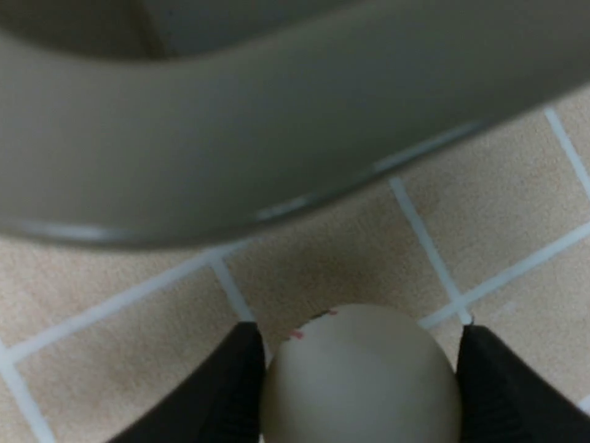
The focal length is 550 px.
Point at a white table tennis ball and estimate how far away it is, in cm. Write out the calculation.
Pixel: (361, 388)
Opposite edges: (267, 373), (453, 373)
Span in the image = 453 − 267 = 186 px
Physical span ≈ 3.6 cm
Depth = focal length × physical span / span in the image = 550 × 3.6 / 186 = 10.6 cm
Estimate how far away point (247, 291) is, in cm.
13.0
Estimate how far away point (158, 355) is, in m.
0.125
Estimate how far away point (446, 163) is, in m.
0.144
